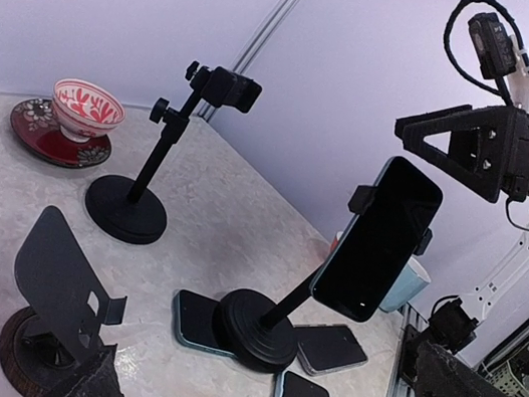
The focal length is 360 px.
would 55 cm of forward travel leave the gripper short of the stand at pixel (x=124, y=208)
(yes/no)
no
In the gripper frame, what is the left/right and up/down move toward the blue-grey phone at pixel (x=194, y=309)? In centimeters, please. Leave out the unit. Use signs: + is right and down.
(-7.5, 18.4)
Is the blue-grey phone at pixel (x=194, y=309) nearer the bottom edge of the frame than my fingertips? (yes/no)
no
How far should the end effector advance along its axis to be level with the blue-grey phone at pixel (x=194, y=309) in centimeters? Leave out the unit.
21.5
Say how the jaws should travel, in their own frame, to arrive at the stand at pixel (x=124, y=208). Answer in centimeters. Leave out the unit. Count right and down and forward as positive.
(-16.8, 10.7, 30.1)
